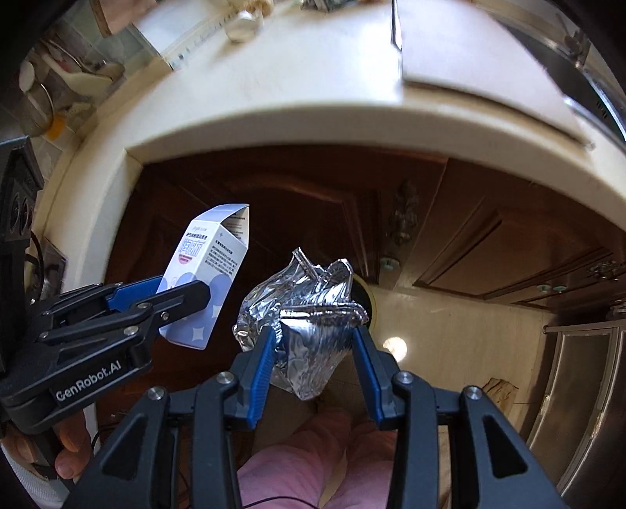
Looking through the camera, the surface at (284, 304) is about 12.1 cm away.
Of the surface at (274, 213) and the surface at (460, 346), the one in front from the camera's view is the surface at (274, 213).
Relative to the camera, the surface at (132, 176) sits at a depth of 22.2 cm.
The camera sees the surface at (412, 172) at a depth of 17.0 cm.
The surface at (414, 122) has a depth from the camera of 11.9 cm.
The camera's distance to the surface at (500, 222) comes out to 21.5 cm.
